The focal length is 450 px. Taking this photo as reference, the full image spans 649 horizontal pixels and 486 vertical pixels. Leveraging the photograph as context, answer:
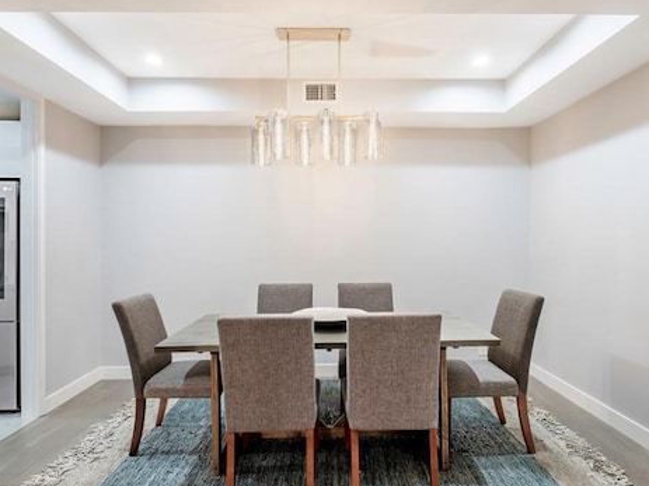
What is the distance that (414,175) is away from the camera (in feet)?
14.1

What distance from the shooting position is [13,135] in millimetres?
3562

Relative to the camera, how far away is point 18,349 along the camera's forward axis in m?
3.46

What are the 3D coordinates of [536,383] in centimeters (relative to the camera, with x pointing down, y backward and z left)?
(125, -399, -189)

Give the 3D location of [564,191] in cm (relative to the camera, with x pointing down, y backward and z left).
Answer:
(-43, -372, -199)

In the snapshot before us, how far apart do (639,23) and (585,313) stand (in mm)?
2048

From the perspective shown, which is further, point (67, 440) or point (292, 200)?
point (292, 200)

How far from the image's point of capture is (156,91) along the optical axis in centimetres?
383

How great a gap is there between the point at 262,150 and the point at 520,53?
79.3 inches

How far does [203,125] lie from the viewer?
423 centimetres

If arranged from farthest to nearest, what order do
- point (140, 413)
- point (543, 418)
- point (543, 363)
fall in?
point (543, 363), point (543, 418), point (140, 413)

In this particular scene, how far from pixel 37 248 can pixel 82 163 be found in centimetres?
93

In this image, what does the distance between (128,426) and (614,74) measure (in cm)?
401

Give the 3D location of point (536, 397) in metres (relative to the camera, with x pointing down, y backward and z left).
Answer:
(1.25, -3.62, -1.72)

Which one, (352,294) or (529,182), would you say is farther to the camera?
(529,182)

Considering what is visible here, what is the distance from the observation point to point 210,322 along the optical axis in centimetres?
306

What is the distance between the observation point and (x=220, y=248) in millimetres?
4290

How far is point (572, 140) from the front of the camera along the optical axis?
3.61 m

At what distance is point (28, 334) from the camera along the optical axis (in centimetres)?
335

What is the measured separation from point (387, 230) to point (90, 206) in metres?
2.71

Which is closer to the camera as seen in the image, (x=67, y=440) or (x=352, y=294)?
(x=67, y=440)

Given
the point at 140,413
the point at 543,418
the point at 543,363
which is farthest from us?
the point at 543,363

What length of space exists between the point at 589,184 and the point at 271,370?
2762 millimetres
